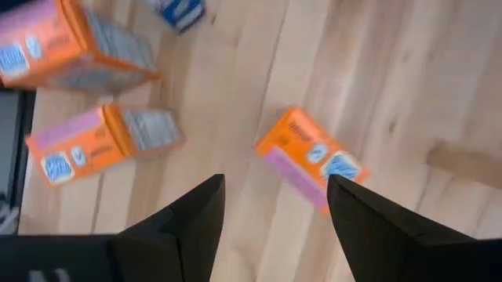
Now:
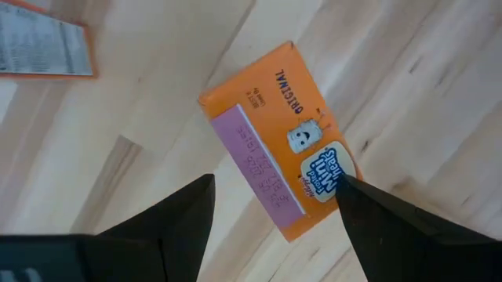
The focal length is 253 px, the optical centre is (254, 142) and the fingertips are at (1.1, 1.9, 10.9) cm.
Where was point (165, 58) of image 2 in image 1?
[226, 115]
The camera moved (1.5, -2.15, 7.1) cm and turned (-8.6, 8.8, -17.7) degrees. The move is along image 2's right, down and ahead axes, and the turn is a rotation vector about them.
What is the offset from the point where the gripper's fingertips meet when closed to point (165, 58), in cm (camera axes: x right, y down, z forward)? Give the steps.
Match in image 1: (226, 115)
Lens distortion: small
Corrected for the turn = (226, 115) rotated by (8.6, -8.8, 17.7) degrees = (201, 61)
Parallax in x = 201 − 165 = 36 px
Pixels from centre = 201 − 254 = -53 px
Depth = (focal length × move right − pixels from centre × move ahead) ÷ parallax = (253 × 1.5 − (-53) × 7.1) ÷ 36 = (379.5 − (-376.3)) ÷ 36 = 755.8 ÷ 36 = 21.0 cm
Right of the camera = (x − centre x) × depth ÷ focal length = (165 − 254) × 21.0 ÷ 253 = -7.4 cm
Down from the camera = (y − centre y) × depth ÷ focal length = (58 − 142) × 21.0 ÷ 253 = -7.0 cm
From the fingertips = (right, down, depth) − fingertips = (-7.4, -7.0, 21.0) − (1.1, 1.9, 10.9) = (-8.5, -8.9, 10.1) cm
Between the fingers? no
